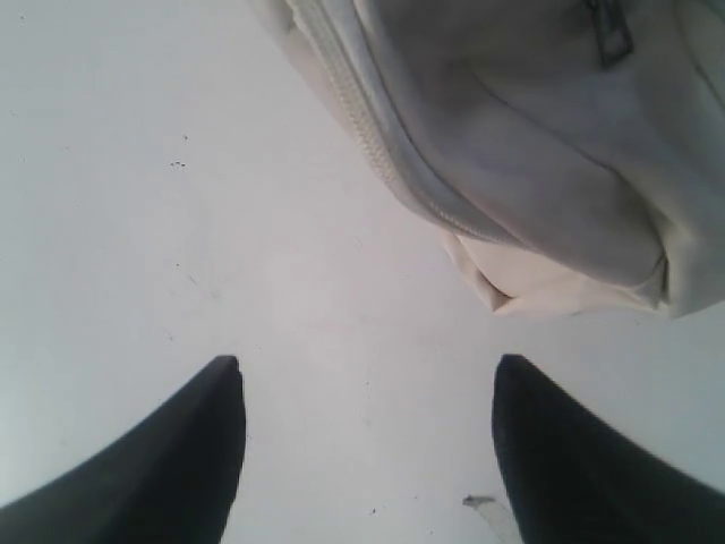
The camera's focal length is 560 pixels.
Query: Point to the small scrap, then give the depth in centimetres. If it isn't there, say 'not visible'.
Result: (487, 511), 27.4 cm
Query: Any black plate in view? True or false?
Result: false
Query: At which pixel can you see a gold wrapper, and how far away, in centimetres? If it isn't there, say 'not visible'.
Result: not visible
